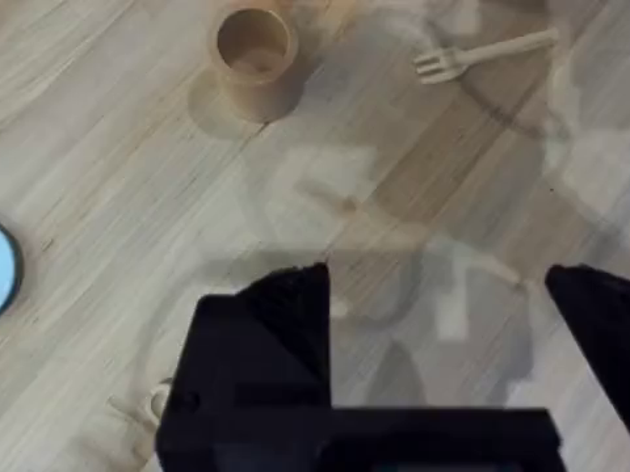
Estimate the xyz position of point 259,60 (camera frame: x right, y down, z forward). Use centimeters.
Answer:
(-3.9, -12.4, 34.0)

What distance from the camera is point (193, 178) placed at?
340 mm

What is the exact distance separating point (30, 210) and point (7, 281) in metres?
0.051

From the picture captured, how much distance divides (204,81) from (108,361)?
20.6cm

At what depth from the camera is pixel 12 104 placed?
1.147 feet

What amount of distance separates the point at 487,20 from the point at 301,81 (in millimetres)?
155

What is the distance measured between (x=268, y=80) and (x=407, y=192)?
0.404ft

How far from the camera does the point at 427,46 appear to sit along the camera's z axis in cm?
36.0

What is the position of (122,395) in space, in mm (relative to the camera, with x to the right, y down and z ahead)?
(-125, 104, 315)

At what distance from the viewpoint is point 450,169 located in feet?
1.125

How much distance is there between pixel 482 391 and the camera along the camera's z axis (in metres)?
0.316

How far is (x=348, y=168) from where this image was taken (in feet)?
1.123

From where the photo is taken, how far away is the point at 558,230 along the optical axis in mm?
336

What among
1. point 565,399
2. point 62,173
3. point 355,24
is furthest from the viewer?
point 355,24

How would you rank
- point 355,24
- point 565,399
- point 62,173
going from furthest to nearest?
point 355,24, point 62,173, point 565,399

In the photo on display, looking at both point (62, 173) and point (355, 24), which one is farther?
point (355, 24)

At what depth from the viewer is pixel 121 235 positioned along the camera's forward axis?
0.333 m

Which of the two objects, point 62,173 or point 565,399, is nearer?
point 565,399

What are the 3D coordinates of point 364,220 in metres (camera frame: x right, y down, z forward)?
(0.035, -0.011, 0.336)

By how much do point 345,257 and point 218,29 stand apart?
0.547ft

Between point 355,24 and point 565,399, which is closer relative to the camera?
point 565,399

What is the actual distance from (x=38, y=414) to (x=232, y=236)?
0.168 m

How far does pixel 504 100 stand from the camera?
0.352m
